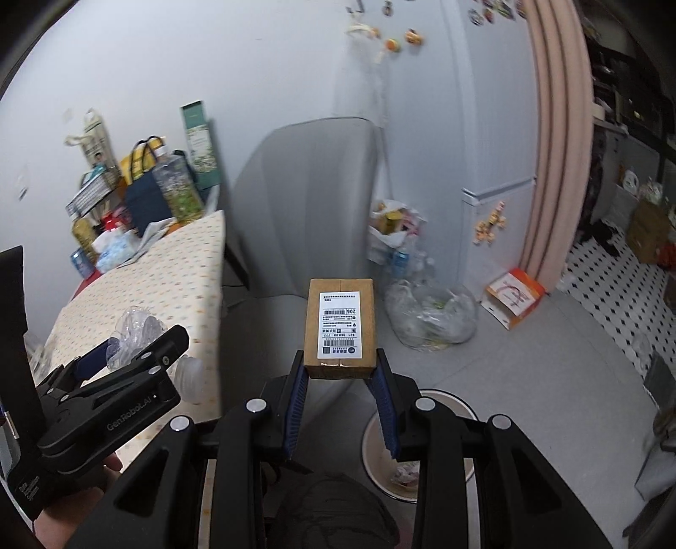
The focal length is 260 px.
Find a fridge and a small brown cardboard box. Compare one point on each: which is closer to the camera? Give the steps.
Fridge: pixel (461, 94), depth ≈ 52.2 cm
Small brown cardboard box: pixel (334, 300), depth ≈ 12.4 cm
Depths: 12.4 < 52.2
Closer to the camera: small brown cardboard box
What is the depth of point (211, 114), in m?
0.743
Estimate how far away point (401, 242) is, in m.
0.985
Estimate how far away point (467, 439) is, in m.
0.063
